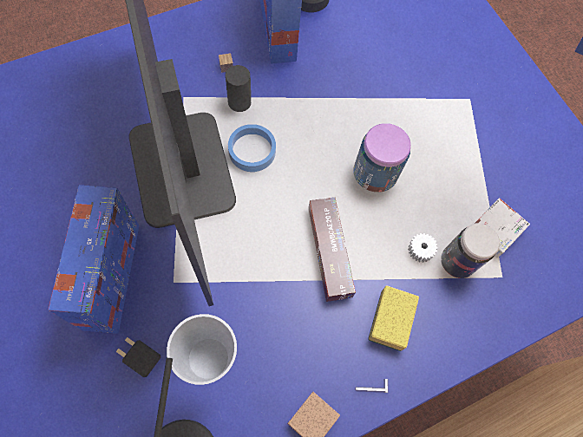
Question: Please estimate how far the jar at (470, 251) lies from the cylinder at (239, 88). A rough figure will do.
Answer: In the real scene, the jar at (470, 251) and the cylinder at (239, 88) are separated by 51 centimetres, point to point.

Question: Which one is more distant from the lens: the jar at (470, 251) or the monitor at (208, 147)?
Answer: Ranking the jar at (470, 251) and the monitor at (208, 147) by depth, the farther comes out as the monitor.

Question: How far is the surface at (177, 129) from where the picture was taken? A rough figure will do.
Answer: From the viewpoint of this photo, the surface at (177, 129) is 86 centimetres away.

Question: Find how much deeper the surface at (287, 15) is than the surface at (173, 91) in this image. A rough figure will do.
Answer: Depth-wise, the surface at (287, 15) exceeds the surface at (173, 91) by 24 centimetres.

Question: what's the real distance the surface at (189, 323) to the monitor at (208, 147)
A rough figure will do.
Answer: In the real scene, the surface at (189, 323) and the monitor at (208, 147) are separated by 46 centimetres, point to point.

